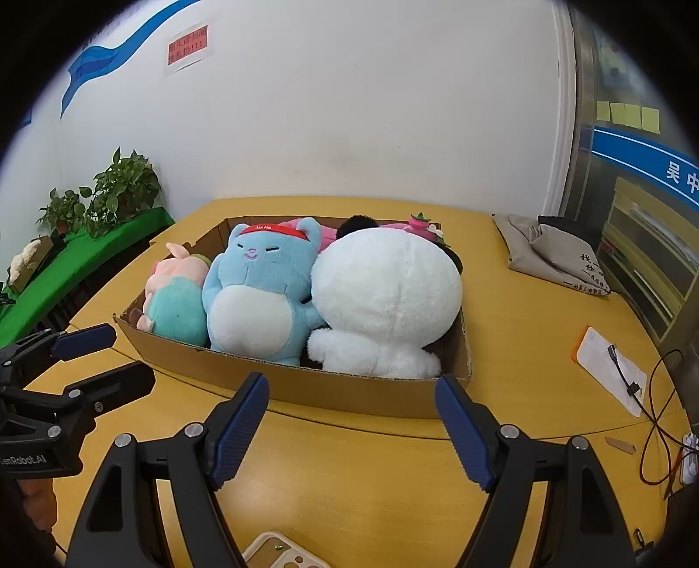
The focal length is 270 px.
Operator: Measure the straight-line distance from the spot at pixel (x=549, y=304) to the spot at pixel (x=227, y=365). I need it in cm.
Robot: 55.3 cm or so.
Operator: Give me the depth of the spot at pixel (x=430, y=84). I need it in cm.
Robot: It's 60.6 cm away.
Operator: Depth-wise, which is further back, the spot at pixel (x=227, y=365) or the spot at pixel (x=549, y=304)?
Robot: The spot at pixel (x=549, y=304), I'd say.
